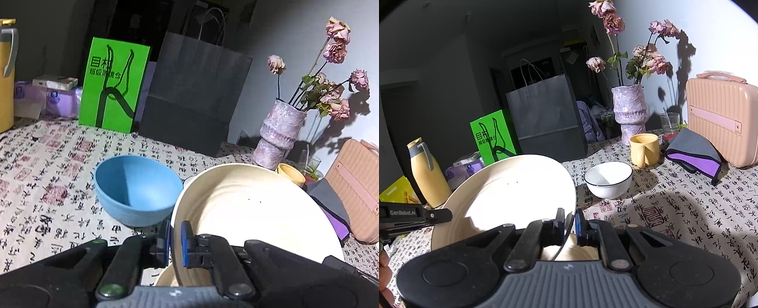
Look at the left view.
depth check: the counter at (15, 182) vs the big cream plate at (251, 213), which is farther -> the counter
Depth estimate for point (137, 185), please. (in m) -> 0.421 meters
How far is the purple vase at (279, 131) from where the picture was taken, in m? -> 0.705 meters
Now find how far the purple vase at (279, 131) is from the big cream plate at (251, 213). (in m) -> 0.557 meters
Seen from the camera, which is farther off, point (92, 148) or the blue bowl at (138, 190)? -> point (92, 148)
